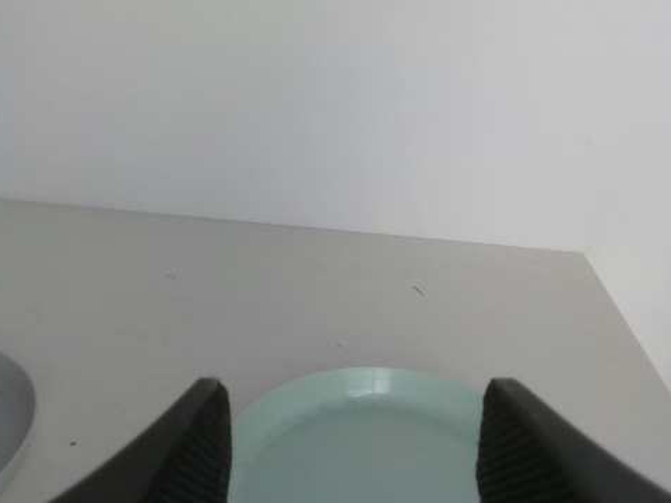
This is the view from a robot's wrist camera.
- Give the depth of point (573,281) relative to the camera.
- 599 millimeters
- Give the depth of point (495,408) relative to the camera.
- 108 millimeters
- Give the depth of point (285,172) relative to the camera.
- 646 millimeters
